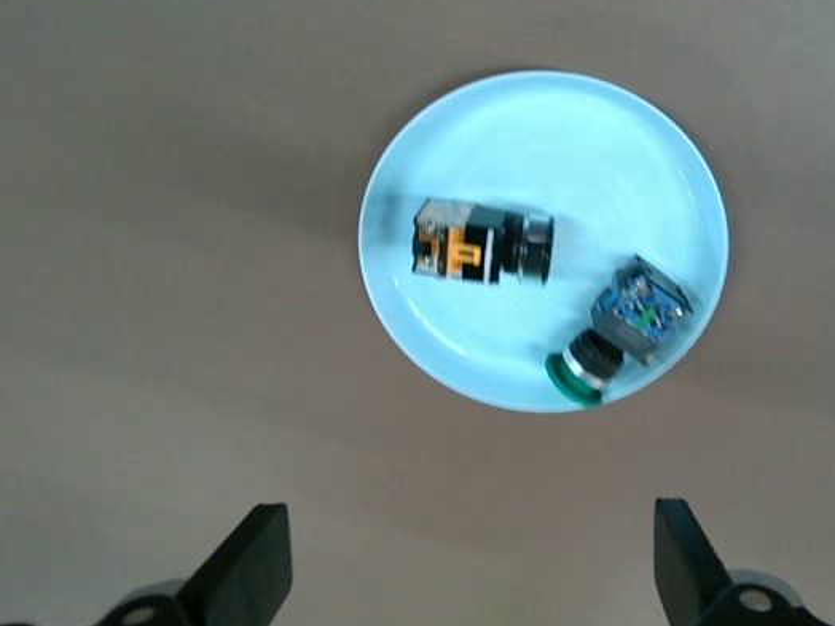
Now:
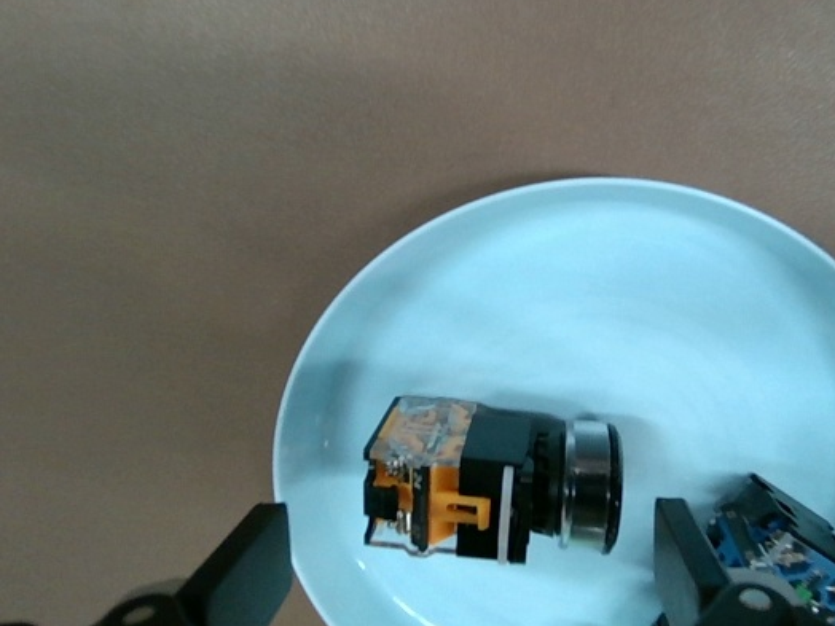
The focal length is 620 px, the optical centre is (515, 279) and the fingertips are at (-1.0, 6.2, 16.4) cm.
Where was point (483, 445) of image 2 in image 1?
[478, 219]
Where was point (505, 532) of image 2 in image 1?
[488, 267]
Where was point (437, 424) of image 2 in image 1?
[452, 211]
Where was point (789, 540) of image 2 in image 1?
[645, 283]
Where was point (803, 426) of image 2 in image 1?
[664, 226]
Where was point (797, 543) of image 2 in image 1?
[649, 284]
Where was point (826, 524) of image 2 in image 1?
[675, 284]
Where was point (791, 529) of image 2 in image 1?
[646, 277]
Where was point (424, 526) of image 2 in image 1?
[444, 263]
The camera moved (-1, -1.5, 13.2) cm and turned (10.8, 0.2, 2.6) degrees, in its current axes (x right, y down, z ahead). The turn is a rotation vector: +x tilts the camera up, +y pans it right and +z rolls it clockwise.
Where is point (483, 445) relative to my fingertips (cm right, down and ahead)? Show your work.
Same point in image 1: (478, 219)
Lens distortion: small
With the camera's turn undone = (478, 219) rotated by (-10.8, -0.2, -2.6) degrees = (476, 338)
Shift in y = 338 - 445 = -107 px
Pixels from centre = 338 - 279 = 59 px
Depth = (focal length * move down - pixels from centre * move ahead) / shift = (620 * (-1.5) - 59 * 13.2) / (-107) = (-930 - 778.8) / (-107) = -1708.8 / (-107) = 16.0 cm
Right of the camera = (x - centre x) * depth / focal length = (483 - 515) * 16.0 / 620 = -0.8 cm
Down from the camera = (y - centre y) * depth / focal length = (445 - 279) * 16.0 / 620 = 4.3 cm
Offset = (right, down, depth) - fingertips = (-0.8, 4.3, 16.0) - (-1.0, 6.2, 16.4) = (0.2, -1.9, -0.4) cm
Between the fingers? no
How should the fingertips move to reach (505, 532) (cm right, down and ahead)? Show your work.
Same point in image 1: (488, 267)
Lens distortion: small
With the camera's turn undone = (488, 267) rotated by (-10.8, -0.2, -2.6) degrees = (488, 386)
Shift in y = 386 - 532 = -146 px
Pixels from centre = 386 - 279 = 107 px
Depth = (focal length * move down - pixels from centre * move ahead) / shift = (620 * (-1.5) - 107 * 13.2) / (-146) = (-930 - 1412.4) / (-146) = -2342.4 / (-146) = 16.0 cm
Right of the camera = (x - centre x) * depth / focal length = (505 - 515) * 16.0 / 620 = -0.3 cm
Down from the camera = (y - centre y) * depth / focal length = (532 - 279) * 16.0 / 620 = 6.5 cm
Offset = (right, down, depth) - fingertips = (-0.3, 6.5, 16.0) - (-1.0, 6.2, 16.4) = (0.7, 0.3, -0.4) cm
Between the fingers? yes
